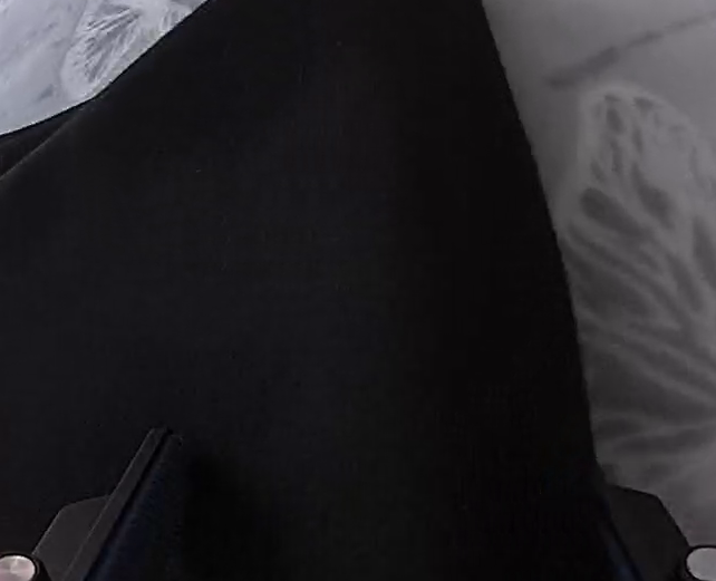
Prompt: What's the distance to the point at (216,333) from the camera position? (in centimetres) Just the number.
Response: 13.6

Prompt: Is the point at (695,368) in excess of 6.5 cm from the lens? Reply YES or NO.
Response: YES

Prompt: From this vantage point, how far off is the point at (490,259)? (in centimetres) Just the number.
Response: 11.8

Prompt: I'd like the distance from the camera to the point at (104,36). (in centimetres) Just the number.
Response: 26.6

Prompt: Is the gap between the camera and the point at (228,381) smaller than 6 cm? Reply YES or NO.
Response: NO

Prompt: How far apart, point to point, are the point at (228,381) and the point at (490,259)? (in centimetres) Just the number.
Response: 5.5

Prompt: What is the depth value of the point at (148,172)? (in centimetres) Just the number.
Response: 16.1

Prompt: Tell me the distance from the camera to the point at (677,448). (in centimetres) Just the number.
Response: 10.9

